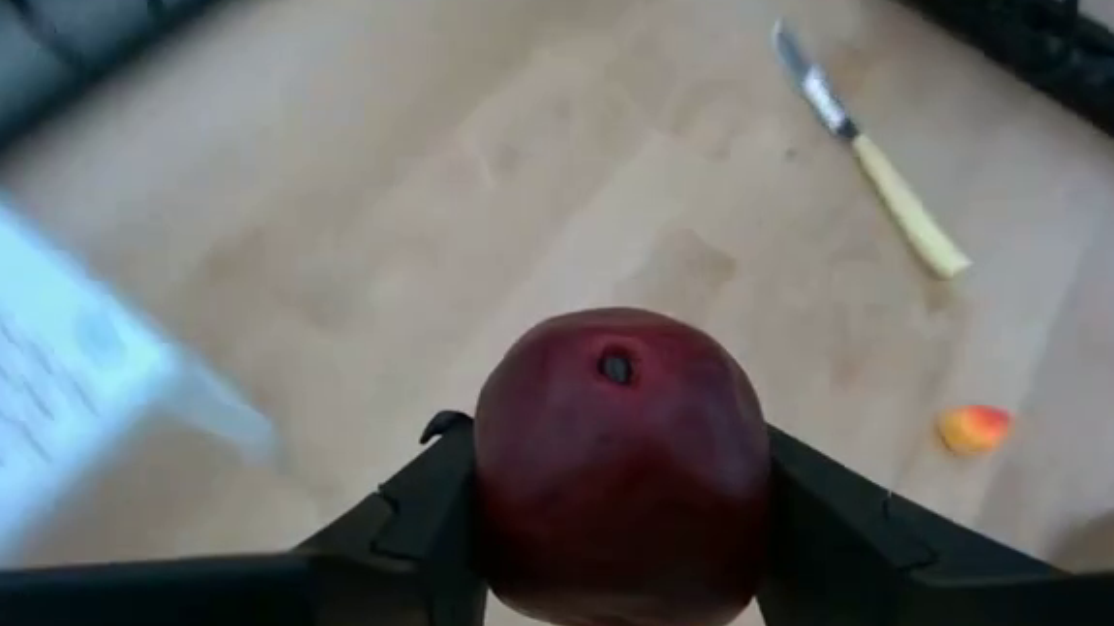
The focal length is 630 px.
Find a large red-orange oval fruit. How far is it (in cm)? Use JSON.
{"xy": [620, 425], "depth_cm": 7.9}
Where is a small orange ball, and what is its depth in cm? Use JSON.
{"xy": [973, 427], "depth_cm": 34.2}
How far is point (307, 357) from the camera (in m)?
0.325
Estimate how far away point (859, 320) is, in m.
0.377
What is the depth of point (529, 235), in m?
0.368
